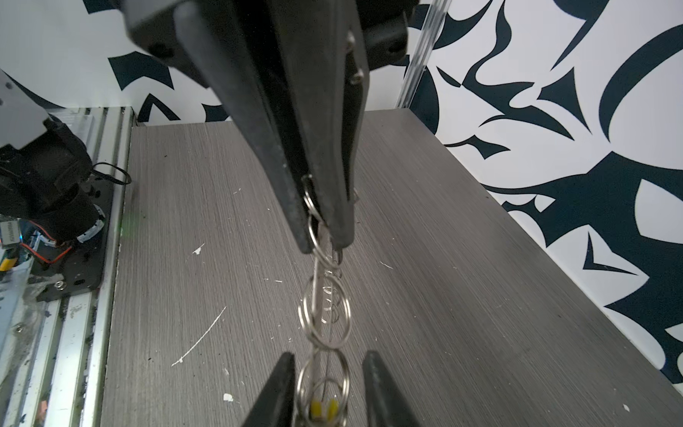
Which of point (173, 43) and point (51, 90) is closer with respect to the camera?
point (173, 43)

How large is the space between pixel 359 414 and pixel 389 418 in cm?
27.7

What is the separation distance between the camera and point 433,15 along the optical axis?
67.6cm

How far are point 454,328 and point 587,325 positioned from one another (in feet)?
0.794

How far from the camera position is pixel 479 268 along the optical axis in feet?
1.496

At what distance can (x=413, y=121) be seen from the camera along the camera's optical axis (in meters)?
0.758

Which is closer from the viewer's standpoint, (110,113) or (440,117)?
(110,113)

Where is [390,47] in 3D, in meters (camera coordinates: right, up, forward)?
(0.021, 0.067, 0.113)

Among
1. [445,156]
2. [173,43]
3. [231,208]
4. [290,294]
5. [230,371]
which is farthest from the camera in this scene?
[445,156]

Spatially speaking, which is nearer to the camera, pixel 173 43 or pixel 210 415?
pixel 173 43

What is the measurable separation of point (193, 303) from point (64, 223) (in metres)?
0.181

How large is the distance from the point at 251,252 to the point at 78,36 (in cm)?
48.7

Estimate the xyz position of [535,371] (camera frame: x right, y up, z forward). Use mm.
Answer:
(268, -205, 361)

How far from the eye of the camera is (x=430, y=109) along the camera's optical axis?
765mm

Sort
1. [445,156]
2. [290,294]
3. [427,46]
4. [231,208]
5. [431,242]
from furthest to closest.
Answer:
[427,46]
[445,156]
[431,242]
[231,208]
[290,294]

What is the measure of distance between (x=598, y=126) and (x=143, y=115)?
0.894m

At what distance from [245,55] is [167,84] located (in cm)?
63.0

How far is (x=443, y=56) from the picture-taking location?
696 millimetres

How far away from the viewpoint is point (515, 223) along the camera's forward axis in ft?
1.816

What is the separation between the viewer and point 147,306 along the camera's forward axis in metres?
0.310

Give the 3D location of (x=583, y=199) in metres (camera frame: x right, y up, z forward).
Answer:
(0.441, 0.023, 0.486)

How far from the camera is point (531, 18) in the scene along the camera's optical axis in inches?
20.15

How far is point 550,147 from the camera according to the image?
0.519 metres
